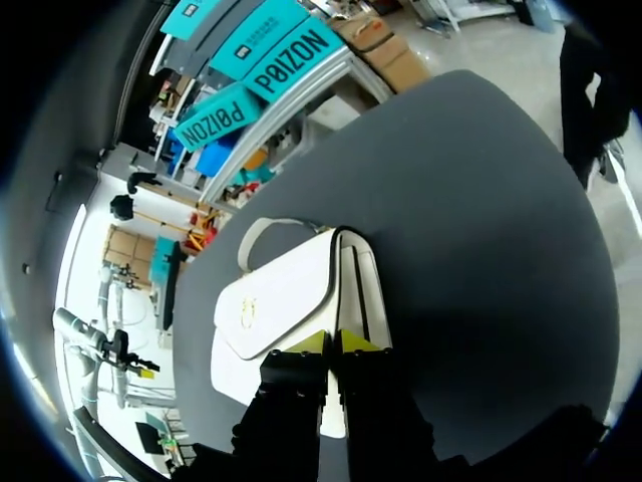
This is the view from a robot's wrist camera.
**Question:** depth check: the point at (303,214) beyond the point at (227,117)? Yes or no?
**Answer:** No

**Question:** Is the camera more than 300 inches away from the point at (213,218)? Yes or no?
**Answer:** No

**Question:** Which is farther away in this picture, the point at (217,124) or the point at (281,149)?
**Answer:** point at (281,149)

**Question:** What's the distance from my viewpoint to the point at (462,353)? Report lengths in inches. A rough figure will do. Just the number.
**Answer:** 4

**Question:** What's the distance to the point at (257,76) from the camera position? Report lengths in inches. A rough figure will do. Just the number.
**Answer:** 20

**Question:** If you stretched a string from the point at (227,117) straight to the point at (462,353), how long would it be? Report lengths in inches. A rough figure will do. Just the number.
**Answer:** 35

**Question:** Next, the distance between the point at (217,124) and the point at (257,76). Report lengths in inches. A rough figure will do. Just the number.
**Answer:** 9

